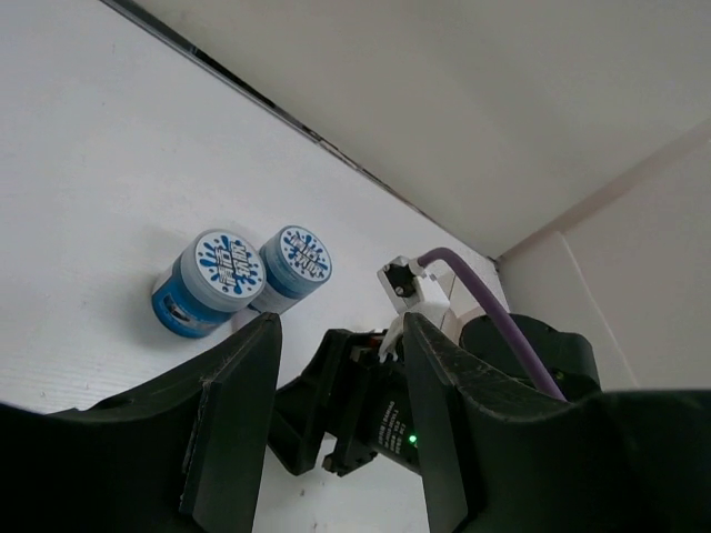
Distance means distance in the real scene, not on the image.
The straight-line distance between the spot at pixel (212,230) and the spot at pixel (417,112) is 46.9 centimetres.
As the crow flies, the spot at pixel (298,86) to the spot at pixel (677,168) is 73.5 centimetres.
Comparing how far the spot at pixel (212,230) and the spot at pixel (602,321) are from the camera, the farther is the spot at pixel (602,321).
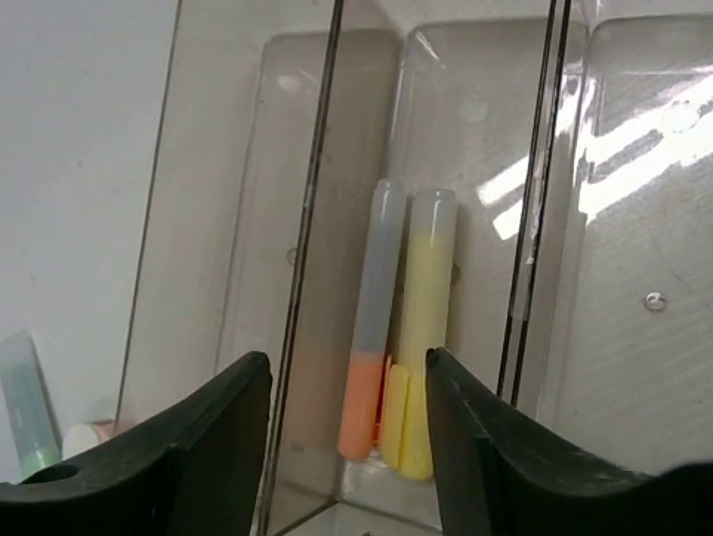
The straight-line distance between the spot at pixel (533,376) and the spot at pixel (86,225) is 26.8 centimetres.
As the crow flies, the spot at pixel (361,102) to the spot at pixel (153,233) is 15.0 centimetres.
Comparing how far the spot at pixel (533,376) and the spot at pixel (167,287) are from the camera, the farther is the spot at pixel (167,287).
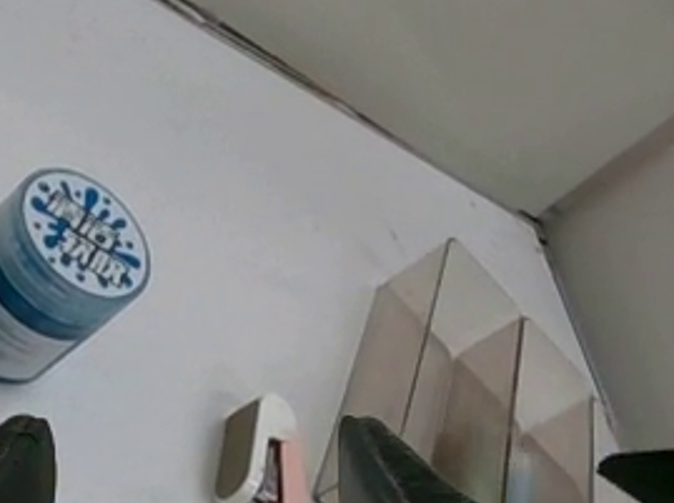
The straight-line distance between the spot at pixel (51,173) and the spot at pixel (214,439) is 16.2 centimetres.
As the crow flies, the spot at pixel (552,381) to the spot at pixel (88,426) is 38.7 centimetres.
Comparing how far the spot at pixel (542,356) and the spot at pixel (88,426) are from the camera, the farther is the spot at pixel (542,356).
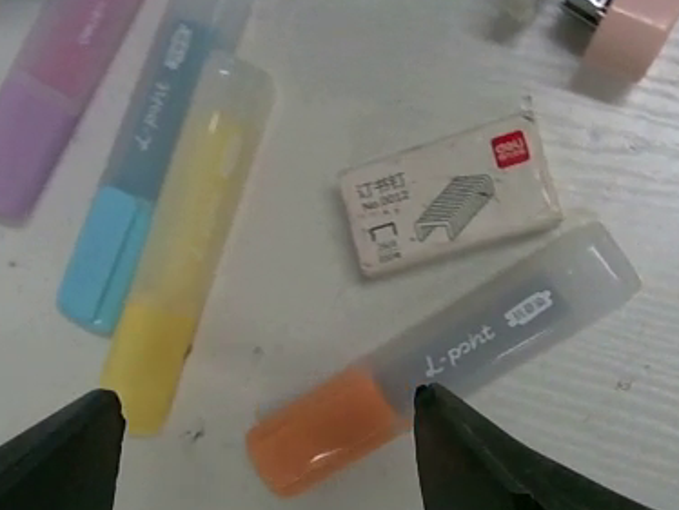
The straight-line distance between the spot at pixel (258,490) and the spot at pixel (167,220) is 8.9 centimetres.
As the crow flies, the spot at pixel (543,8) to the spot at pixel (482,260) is 7.2 centimetres.
